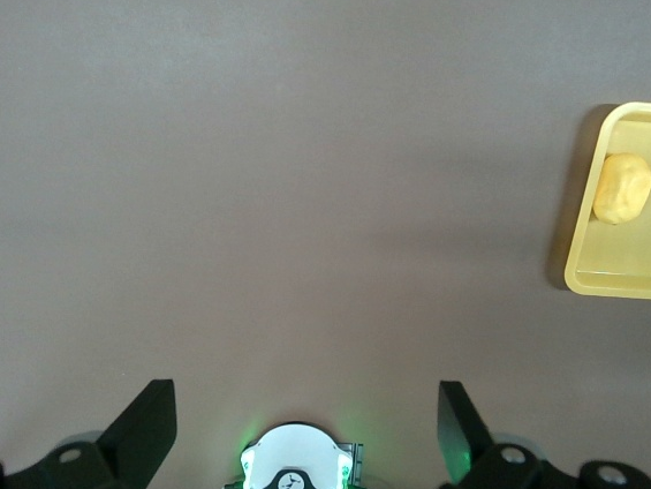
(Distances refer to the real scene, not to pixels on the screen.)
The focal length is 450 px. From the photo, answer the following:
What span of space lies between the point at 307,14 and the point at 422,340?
0.47 meters

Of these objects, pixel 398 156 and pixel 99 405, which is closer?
pixel 398 156

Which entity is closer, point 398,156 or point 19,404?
point 398,156

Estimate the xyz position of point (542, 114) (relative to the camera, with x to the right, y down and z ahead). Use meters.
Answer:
(0.277, -0.166, 0.560)

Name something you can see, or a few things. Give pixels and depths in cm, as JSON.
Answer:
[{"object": "potato", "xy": [622, 186], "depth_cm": 54.4}]

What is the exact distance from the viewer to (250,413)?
72.4 centimetres

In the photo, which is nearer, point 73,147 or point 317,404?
point 73,147

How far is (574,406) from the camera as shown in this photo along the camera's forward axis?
68.6 cm

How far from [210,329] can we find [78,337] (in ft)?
0.69

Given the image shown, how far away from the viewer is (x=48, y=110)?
0.59 metres

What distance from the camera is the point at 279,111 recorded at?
578 millimetres

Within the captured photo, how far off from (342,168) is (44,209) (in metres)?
0.43

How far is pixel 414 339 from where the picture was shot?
667 millimetres

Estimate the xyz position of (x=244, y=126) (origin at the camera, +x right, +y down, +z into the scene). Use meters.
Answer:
(-0.106, -0.155, 0.587)

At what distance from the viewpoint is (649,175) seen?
0.54 meters

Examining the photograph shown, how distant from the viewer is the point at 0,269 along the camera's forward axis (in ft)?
2.20

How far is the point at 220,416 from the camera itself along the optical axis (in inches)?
28.71

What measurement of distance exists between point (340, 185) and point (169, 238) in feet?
0.84
